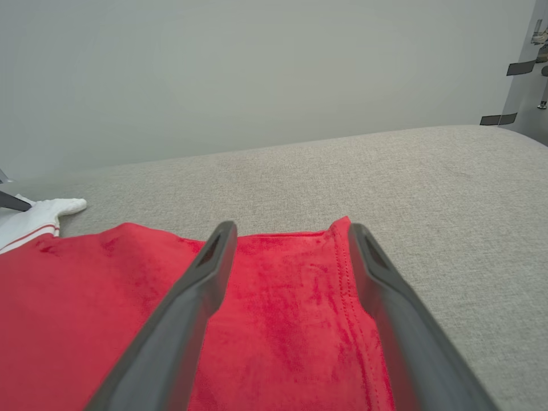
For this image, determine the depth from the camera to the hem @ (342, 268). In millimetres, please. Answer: 181 mm
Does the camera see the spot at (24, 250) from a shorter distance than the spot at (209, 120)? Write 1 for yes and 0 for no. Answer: 1
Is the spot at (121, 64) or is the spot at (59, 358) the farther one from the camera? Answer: the spot at (121, 64)
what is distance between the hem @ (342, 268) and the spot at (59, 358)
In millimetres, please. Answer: 185 mm
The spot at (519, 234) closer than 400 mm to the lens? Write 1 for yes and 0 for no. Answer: 1
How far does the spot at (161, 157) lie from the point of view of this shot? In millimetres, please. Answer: 654 mm
